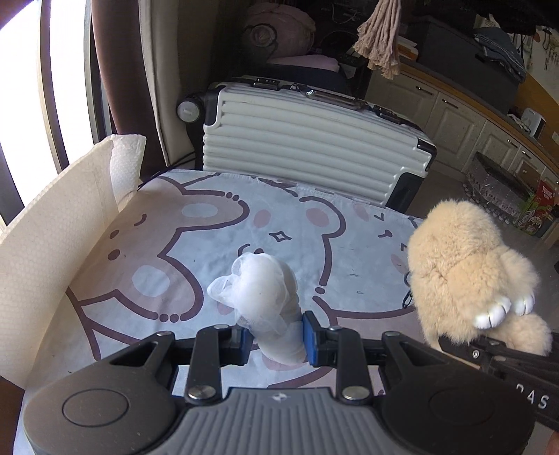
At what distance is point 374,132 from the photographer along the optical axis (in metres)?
0.433

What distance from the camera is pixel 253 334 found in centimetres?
12.9

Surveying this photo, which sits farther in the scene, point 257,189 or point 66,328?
point 257,189

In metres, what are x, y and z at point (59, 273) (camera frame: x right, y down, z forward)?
(-0.326, 0.026, 0.285)

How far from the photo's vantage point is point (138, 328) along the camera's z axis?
0.293 meters

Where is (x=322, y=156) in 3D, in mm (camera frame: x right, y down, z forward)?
(88, -198, 490)

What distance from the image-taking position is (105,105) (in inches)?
15.28

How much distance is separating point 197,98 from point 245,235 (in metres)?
0.289

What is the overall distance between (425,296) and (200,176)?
0.481 m

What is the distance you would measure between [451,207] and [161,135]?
1.700 feet

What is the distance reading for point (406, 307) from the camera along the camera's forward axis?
37.7 cm

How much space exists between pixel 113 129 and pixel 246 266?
51.6cm

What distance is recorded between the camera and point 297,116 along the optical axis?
432 mm

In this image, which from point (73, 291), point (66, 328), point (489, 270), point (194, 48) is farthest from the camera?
point (194, 48)

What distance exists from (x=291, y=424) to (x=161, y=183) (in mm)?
542

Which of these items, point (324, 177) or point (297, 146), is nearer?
point (297, 146)

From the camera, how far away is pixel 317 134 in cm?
45.4

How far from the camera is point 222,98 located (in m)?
0.412

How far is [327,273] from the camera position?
39.9cm

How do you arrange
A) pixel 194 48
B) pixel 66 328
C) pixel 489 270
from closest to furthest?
pixel 489 270, pixel 66 328, pixel 194 48

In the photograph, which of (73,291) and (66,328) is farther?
(73,291)

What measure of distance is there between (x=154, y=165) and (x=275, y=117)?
28.7 cm

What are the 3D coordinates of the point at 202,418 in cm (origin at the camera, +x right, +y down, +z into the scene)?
(-1.8, 3.8, 5.0)
